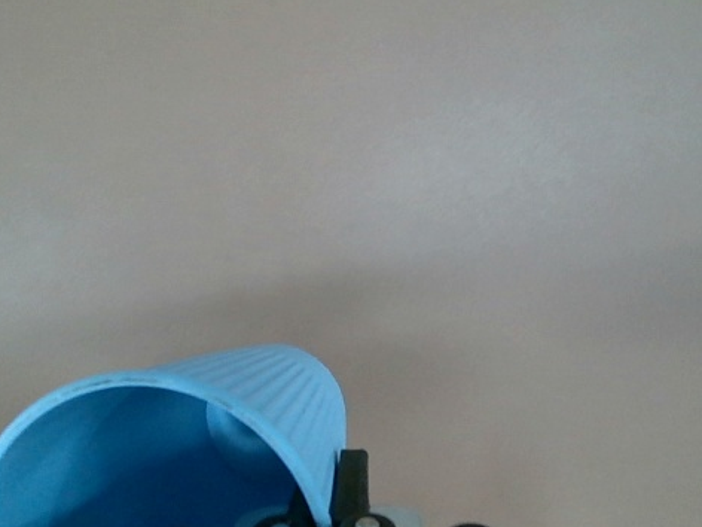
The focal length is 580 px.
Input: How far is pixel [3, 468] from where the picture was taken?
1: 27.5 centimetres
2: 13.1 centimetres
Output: 2
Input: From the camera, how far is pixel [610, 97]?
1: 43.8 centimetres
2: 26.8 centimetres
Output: 1
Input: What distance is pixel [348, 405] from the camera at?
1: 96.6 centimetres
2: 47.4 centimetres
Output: 2
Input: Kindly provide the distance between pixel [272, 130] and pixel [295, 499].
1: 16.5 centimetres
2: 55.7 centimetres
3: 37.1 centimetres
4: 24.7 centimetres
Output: 3
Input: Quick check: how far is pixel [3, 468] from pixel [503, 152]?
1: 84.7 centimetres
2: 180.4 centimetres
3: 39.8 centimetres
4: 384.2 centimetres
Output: 3
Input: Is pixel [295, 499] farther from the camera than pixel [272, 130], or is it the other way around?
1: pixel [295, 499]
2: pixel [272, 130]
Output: 2
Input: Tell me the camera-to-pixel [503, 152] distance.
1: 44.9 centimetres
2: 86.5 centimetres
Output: 1
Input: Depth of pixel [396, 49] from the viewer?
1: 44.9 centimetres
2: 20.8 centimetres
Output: 1
